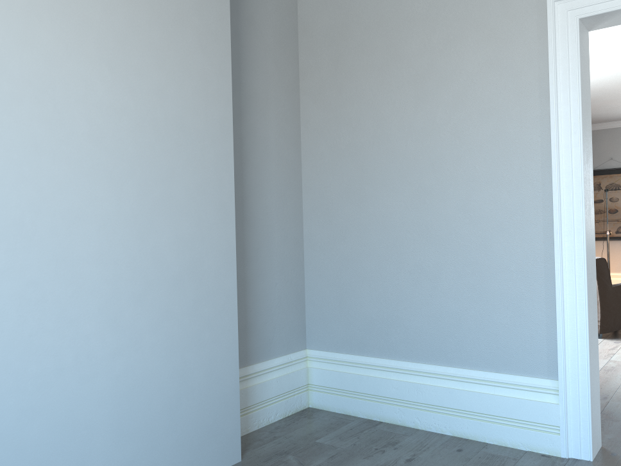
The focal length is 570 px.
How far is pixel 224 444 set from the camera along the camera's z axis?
8.77ft

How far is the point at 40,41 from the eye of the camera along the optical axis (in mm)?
1993

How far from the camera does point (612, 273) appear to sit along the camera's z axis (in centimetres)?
907

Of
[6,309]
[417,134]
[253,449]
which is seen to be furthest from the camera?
[417,134]

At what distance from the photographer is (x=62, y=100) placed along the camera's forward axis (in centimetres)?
206

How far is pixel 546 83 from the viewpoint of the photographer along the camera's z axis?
2.78 meters

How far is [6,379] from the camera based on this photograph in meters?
1.88

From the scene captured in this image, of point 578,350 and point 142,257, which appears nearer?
point 142,257

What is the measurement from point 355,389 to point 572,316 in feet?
4.30

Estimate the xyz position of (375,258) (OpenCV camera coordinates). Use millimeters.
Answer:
(383, 153, 3356)

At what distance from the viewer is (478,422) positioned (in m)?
2.96

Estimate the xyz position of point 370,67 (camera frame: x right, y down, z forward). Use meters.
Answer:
(0.35, -0.98, 3.36)

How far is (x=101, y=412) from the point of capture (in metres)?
2.16

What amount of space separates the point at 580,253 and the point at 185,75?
6.56 ft

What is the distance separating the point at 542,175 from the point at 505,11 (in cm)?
86

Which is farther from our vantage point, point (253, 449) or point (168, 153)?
point (253, 449)

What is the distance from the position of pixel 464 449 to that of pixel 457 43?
6.88 ft

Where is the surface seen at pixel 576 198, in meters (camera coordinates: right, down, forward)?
(1.25, -0.16, 2.69)

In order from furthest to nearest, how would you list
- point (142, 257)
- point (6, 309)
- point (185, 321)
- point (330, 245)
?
point (330, 245)
point (185, 321)
point (142, 257)
point (6, 309)

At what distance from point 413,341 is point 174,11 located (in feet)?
6.90

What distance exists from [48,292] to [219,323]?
86 cm

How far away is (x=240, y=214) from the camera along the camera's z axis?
320cm

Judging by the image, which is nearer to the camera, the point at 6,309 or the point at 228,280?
the point at 6,309
